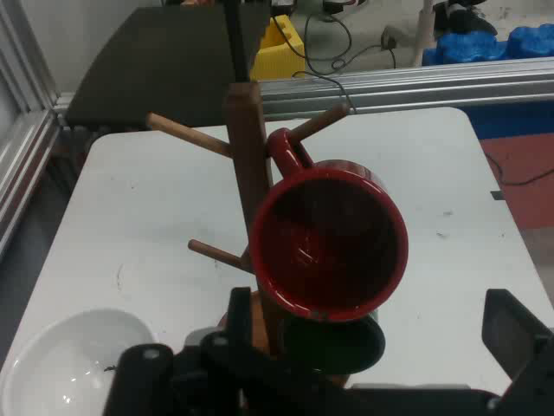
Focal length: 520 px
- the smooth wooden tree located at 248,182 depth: 358 millimetres
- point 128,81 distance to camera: 1029 millimetres
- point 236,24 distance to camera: 806 millimetres
